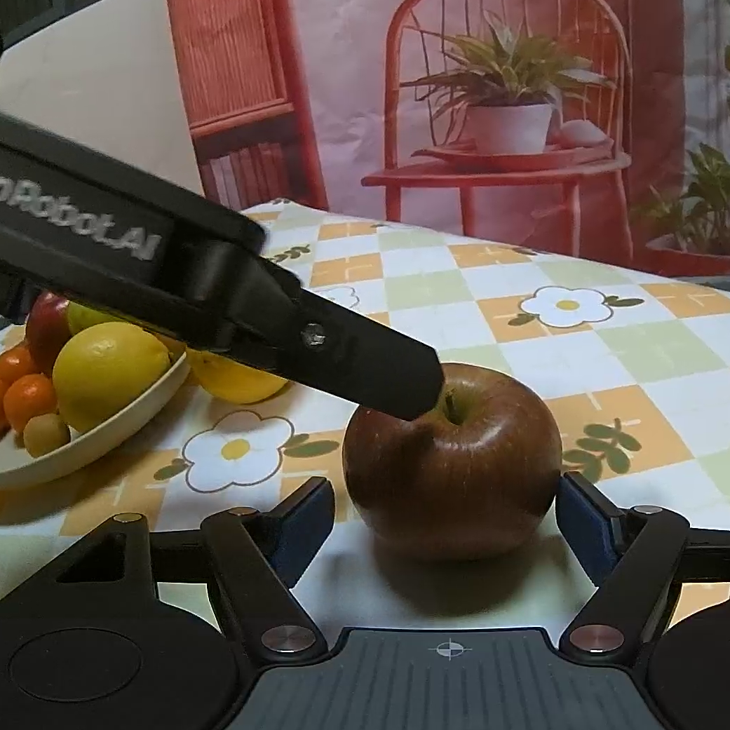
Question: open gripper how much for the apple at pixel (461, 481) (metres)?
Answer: 0.057 metres

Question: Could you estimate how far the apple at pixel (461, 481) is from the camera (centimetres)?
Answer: 12.1 centimetres

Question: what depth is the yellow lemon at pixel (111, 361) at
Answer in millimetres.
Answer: 207 millimetres

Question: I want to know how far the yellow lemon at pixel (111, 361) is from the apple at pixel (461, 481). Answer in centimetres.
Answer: 18.2 centimetres

